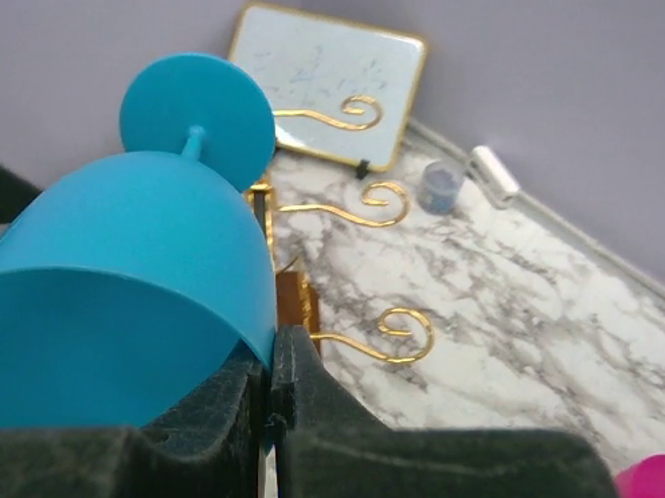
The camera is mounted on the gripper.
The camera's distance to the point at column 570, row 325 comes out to 71.4 cm.
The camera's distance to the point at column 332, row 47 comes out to 83.0 cm.
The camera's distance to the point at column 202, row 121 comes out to 24.7 cm.
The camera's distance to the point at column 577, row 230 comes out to 80.8 cm.
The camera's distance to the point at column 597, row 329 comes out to 71.3 cm.
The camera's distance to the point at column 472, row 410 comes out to 63.8 cm.
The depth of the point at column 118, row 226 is 11.6 cm.
